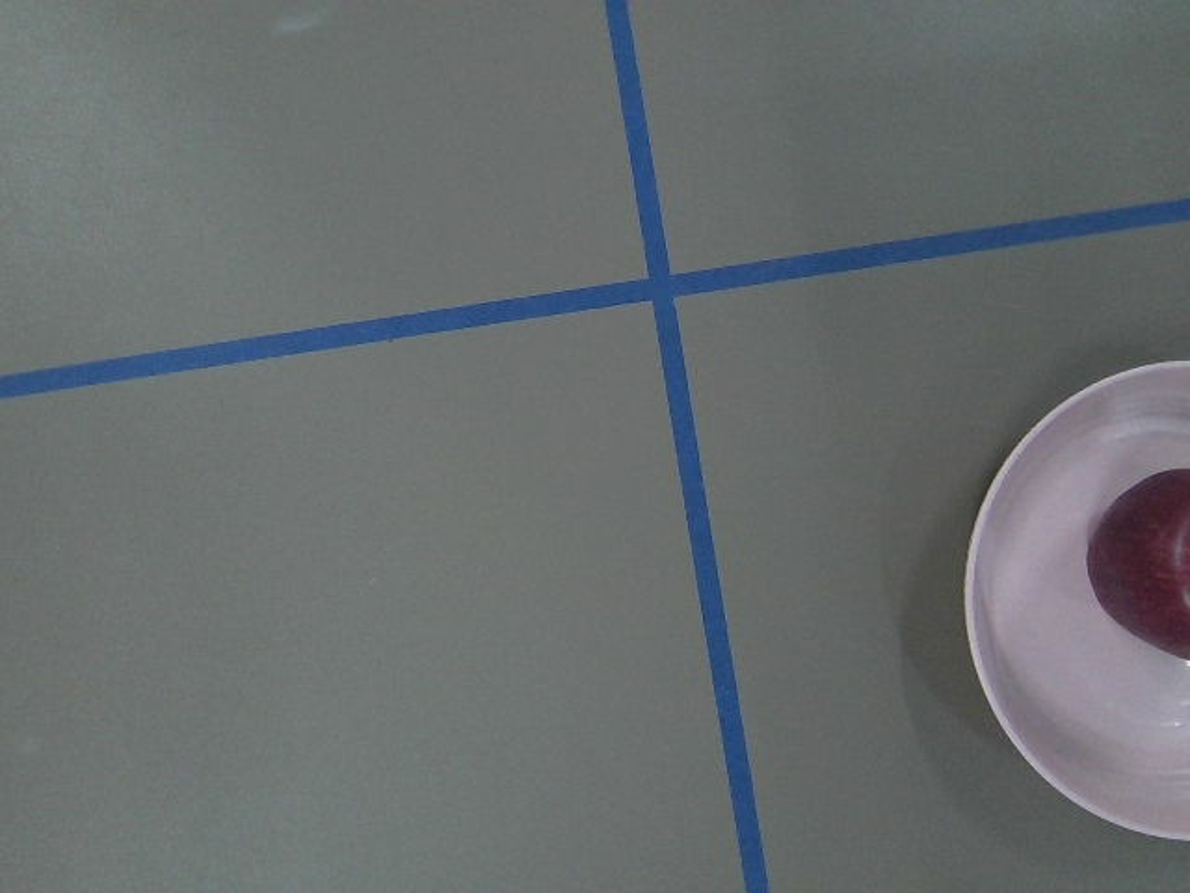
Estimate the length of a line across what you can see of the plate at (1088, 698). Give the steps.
Physical size ≈ 16.9 cm
Opposite edges: (1077, 395), (1077, 802)
Apparent size = 802 - 395 = 407 px
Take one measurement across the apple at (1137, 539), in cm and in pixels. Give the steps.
Physical size ≈ 6.1 cm
Opposite edges: (1137, 484), (1137, 635)
Apparent size = 635 - 484 = 151 px
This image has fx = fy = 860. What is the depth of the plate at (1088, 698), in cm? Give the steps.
Depth = focal length * physical size / apparent size = 860 * 16.9 / 407 = 35.7 cm
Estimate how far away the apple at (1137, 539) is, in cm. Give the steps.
Depth = focal length * physical size / apparent size = 860 * 6.1 / 151 = 34.7 cm
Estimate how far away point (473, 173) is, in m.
0.387
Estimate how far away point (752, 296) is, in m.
0.388
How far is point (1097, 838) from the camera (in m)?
0.383
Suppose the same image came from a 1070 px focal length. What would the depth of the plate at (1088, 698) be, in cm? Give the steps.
Depth = focal length * physical size / apparent size = 1070 * 16.9 / 407 = 44.4 cm
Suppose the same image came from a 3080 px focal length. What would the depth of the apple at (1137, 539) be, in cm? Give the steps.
Depth = focal length * physical size / apparent size = 3080 * 6.1 / 151 = 124.4 cm
